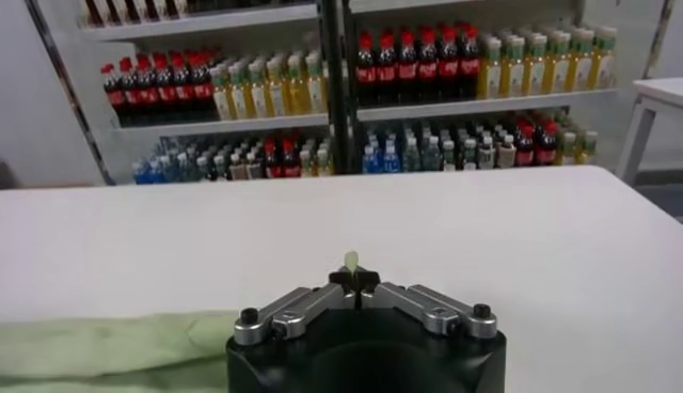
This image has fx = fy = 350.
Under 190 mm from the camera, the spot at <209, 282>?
No.

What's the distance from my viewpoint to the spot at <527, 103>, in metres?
Around 1.216 m.

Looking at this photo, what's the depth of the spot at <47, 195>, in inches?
27.1 in from the camera.

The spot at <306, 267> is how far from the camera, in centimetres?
The camera is 43.1 cm from the spot at <306, 267>.

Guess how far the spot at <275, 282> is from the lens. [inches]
Close to 16.2 in.

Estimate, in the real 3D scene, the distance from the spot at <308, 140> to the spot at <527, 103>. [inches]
I get 33.2 in.

